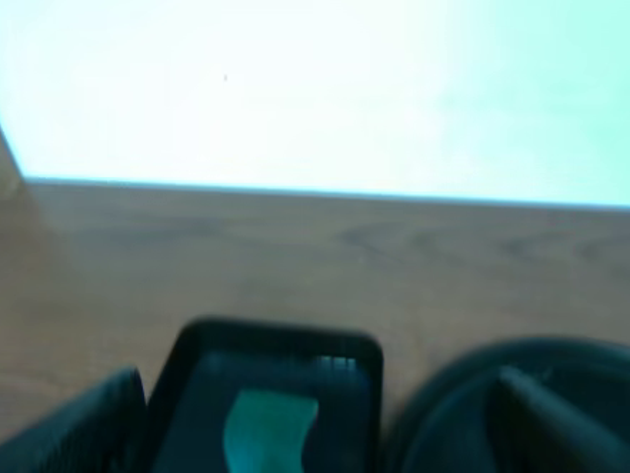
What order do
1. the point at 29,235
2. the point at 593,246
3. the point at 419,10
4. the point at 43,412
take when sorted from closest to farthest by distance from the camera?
1. the point at 43,412
2. the point at 419,10
3. the point at 593,246
4. the point at 29,235

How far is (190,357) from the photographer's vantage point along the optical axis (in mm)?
442

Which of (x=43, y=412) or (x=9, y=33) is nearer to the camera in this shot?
(x=43, y=412)

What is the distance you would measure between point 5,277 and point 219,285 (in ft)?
0.858

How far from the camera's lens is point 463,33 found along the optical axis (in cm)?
52.1

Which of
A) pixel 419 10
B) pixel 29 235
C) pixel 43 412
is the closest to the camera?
pixel 43 412

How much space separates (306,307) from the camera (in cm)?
50.3

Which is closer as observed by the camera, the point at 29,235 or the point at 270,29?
the point at 270,29

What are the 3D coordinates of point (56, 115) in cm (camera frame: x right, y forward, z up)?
(-36.6, 65.0, 17.2)

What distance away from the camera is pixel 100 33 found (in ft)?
1.873

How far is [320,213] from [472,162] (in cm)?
21.5

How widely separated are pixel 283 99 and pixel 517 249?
1.145 feet

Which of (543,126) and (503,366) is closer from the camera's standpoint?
(503,366)

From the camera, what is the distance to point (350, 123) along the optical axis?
605 mm

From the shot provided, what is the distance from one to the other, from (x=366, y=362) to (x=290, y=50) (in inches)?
14.60

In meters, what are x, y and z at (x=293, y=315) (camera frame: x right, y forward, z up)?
(-0.023, 0.496, -0.084)

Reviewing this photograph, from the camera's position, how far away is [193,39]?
1.842 feet

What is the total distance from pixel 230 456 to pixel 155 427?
0.073m

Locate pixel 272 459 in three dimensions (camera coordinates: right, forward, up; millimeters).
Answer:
(-32, 344, -165)

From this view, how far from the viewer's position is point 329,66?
562 mm

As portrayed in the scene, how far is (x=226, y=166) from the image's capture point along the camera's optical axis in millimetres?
670

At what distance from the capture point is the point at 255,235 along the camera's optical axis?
60.4cm

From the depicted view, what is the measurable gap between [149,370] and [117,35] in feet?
1.338
